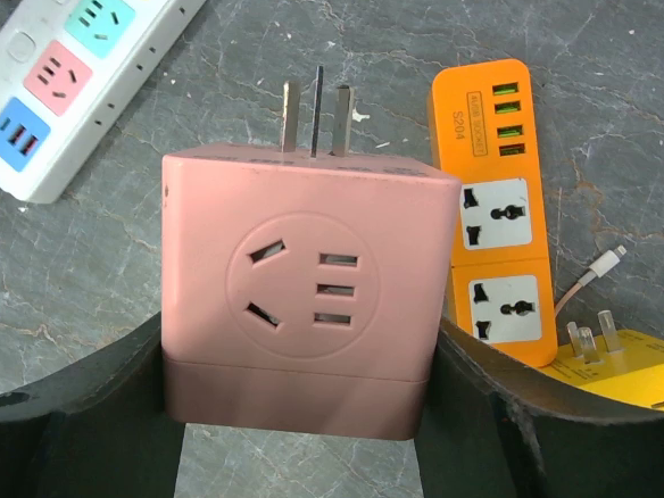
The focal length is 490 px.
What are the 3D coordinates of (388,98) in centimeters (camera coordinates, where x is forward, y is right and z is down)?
(29.1, 3.2, -8.9)

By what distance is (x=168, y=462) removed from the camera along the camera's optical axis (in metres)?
0.113

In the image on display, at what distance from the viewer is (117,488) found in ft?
0.267

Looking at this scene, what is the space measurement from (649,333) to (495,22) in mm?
195

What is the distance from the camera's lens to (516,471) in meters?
0.070

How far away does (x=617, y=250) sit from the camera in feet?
0.912

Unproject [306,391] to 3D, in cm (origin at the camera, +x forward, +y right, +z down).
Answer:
(10.6, -0.6, 3.1)

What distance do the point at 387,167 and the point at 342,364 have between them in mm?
43

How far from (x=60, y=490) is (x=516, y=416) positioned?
0.063 metres

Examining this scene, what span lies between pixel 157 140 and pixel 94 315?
12.0 cm

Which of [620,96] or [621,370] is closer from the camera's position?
[621,370]

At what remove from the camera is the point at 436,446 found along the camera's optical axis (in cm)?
11.0

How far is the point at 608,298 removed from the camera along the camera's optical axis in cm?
28.3

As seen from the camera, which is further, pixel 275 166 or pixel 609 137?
pixel 609 137

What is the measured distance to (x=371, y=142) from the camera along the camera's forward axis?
0.292m

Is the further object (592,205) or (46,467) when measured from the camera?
(592,205)

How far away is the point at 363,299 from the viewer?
10.0cm

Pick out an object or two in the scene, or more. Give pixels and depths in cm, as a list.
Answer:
- yellow adapter (631, 374): 22.4 cm
- pink plug (307, 289): 9.9 cm
- orange socket block (495, 209): 25.7 cm
